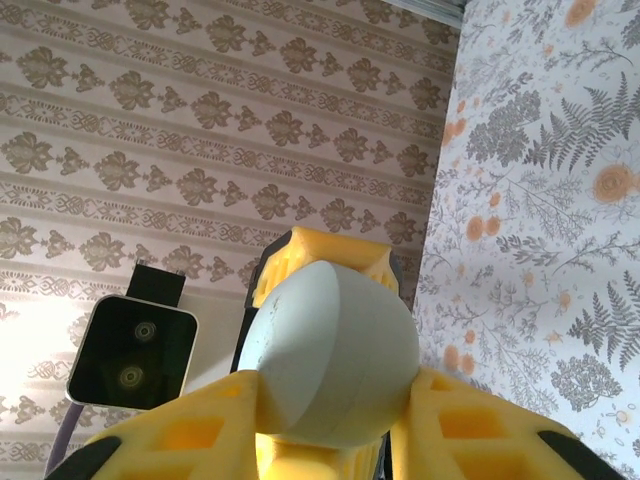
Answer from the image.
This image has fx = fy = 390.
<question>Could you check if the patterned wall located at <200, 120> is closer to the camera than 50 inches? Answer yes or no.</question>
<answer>yes</answer>
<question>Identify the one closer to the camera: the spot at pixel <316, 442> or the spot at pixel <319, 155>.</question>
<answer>the spot at pixel <316, 442></answer>
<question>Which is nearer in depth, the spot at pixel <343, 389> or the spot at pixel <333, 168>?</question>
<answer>the spot at pixel <343, 389></answer>
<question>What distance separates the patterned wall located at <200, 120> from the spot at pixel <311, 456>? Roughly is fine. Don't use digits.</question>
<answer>twenty-eight inches</answer>
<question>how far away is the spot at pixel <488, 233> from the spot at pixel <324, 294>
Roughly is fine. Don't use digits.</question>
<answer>twenty-one inches</answer>
